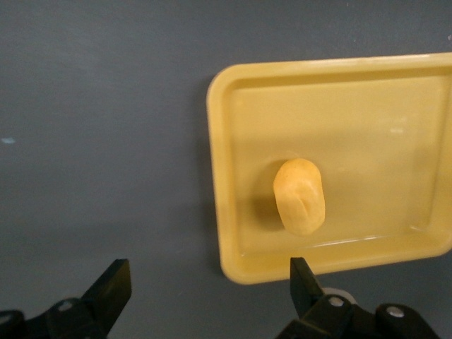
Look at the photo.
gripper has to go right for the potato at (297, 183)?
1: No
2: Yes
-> 2
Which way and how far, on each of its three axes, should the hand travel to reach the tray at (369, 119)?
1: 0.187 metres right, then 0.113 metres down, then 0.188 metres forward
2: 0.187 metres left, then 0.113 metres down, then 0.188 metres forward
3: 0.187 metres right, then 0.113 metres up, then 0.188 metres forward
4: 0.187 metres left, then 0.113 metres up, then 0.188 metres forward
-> 3
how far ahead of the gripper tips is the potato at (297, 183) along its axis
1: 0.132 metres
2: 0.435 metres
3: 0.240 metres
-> 1
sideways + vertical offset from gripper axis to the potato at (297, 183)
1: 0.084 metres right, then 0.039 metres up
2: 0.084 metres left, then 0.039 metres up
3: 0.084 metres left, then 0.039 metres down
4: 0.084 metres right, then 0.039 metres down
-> 1
